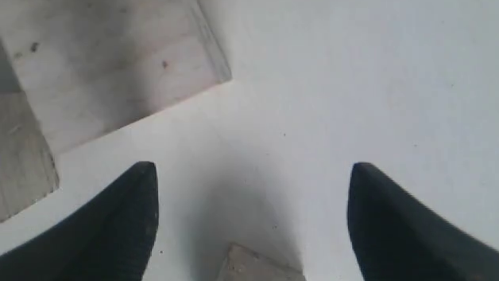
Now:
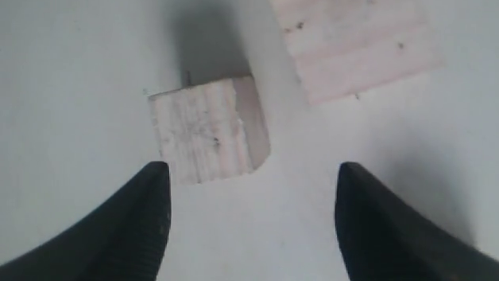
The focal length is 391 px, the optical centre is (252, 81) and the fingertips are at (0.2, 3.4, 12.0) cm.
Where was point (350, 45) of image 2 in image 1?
[101, 70]
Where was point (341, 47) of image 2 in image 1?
[90, 73]
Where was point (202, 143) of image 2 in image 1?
out of view
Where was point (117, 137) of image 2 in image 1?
out of view
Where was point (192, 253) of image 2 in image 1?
out of view
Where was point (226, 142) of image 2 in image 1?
out of view
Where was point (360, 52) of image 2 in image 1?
[115, 77]
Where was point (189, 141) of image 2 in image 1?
out of view
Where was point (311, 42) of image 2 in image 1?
[50, 70]
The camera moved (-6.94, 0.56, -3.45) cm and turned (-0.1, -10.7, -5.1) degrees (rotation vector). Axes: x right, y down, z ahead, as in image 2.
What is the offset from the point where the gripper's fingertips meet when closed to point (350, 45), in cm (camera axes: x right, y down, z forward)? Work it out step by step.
In image 1: (101, 70)
Lens distortion: small
Without the rotation = (101, 70) rotated by (0.1, 10.7, 5.1) degrees = (182, 60)
Shift in x = 182 - 350 = -168 px
Pixels from centre = 182 - 252 = -70 px
Depth = (focal length * move right - pixels from centre * move ahead) / shift = (391 * (-6.94) - (-70) * (-3.45)) / (-168) = (-2713.54 - 241.5) / (-168) = -2955.04 / (-168) = 17.6 cm
Right of the camera = (x - centre x) * depth / focal length = (350 - 252) * 17.6 / 391 = 4.4 cm
Down from the camera = (y - centre y) * depth / focal length = (45 - 81) * 17.6 / 391 = -1.6 cm
Offset = (right, down, depth) - fingertips = (4.4, -1.6, 17.6) - (0.2, 3.4, 12.0) = (4.2, -5.0, 5.6) cm
Between the fingers? no
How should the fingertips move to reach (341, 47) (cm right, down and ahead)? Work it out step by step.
In image 1: (90, 73)
Lens distortion: small
Without the rotation = (90, 73) rotated by (0.1, 10.7, 5.1) degrees = (171, 62)
Shift in x = 171 - 341 = -170 px
Pixels from centre = 171 - 252 = -81 px
Depth = (focal length * move right - pixels from centre * move ahead) / shift = (391 * (-6.94) - (-81) * (-3.45)) / (-170) = (-2713.54 - 279.45) / (-170) = -2992.99 / (-170) = 17.6 cm
Right of the camera = (x - centre x) * depth / focal length = (341 - 252) * 17.6 / 391 = 4.0 cm
Down from the camera = (y - centre y) * depth / focal length = (47 - 81) * 17.6 / 391 = -1.5 cm
Offset = (right, down, depth) - fingertips = (4.0, -1.5, 17.6) - (0.2, 3.4, 12.0) = (3.8, -4.9, 5.6) cm
Between the fingers? no
